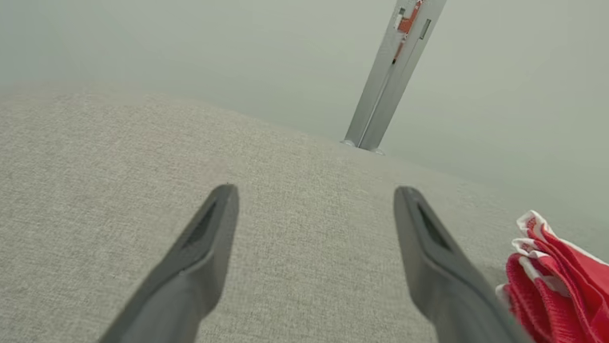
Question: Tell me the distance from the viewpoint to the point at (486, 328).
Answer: 6.6 cm or so.

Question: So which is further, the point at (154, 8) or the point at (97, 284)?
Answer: The point at (154, 8) lies farther out.

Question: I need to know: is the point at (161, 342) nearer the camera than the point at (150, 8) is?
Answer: yep

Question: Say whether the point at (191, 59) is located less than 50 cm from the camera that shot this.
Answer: nope

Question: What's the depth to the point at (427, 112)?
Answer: Estimated at 75.0 cm.

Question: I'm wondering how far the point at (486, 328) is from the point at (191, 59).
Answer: They're about 74.2 cm apart.

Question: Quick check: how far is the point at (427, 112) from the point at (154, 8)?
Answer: Approximately 53.4 cm.

